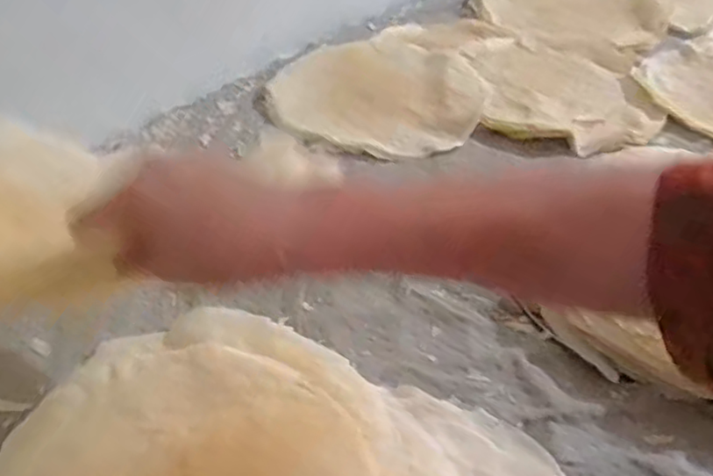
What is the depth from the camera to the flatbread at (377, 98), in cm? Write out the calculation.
Edges: (264, 99), (489, 88)
Actual size across the line of sight ≈ 41.0 cm
Size in the image = √((489 - 264)² + (99 - 88)²) = 225 px
Focal length ≈ 650 px
Distance from the camera = focal length × actual size / size in the image = 650 × 41.0 / 225 = 118.4 cm
